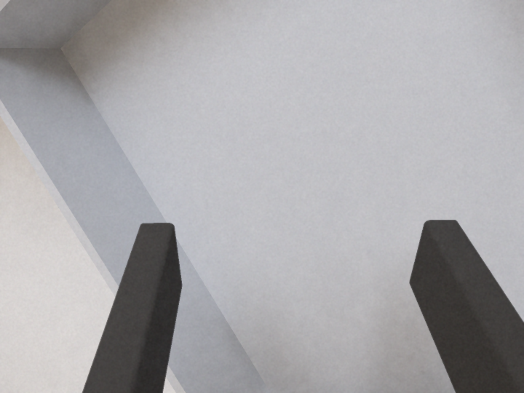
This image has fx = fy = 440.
Can you tell which is nearer the fingertips, point [248, 335] or the tray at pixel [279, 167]?

The tray

To grab point [181, 315], do I steer left or right?

Left

Would the hand remain short of point [249, 249] following a 2 centimeters forward move along its axis? Reply YES or NO.

YES

How far forward must the end effector still travel before its fingertips draw even with point [181, 315], in centimetres?

Approx. 2.8 centimeters

